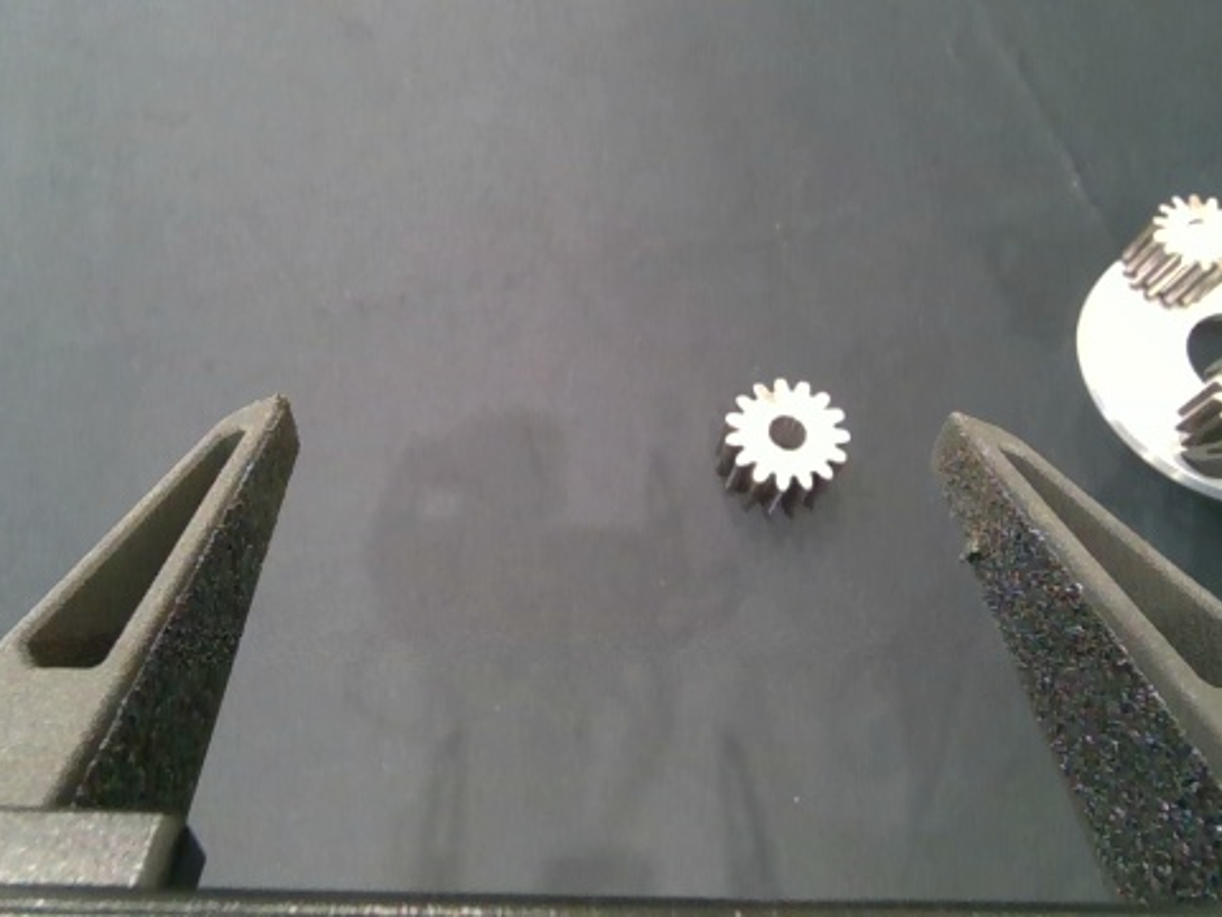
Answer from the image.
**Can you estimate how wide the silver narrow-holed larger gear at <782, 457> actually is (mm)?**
47 mm

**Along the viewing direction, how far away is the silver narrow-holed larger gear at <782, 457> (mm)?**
335 mm

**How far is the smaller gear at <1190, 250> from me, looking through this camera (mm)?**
367 mm

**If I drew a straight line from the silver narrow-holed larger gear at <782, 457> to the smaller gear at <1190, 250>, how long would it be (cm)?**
21.7 cm

